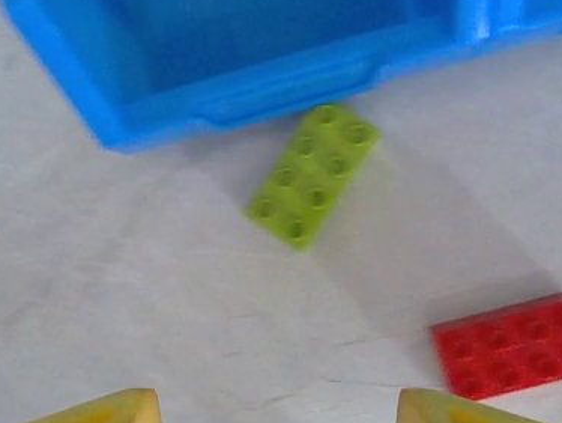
Query: Taking the red lego at (517, 345) as the reference point, is the green lego at (311, 175) to the right or to the left in the picture?
Result: left
Query: gripper goes 300 mm forward, fingertips past the red lego at (517, 345)?
Result: yes
Query: Would a 300 mm advance along the gripper axis move the fingertips beyond the level of the green lego at (311, 175)?
Result: yes
